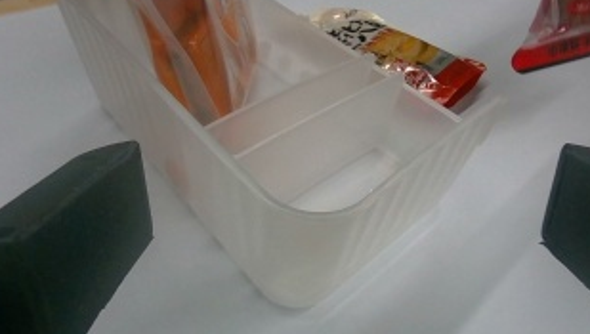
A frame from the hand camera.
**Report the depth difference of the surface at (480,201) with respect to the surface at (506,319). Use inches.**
2.1

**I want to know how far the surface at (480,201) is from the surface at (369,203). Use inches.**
6.1

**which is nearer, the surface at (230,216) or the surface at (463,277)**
surface at (230,216)

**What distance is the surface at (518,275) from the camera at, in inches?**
8.7

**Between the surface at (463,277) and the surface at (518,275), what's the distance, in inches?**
1.3

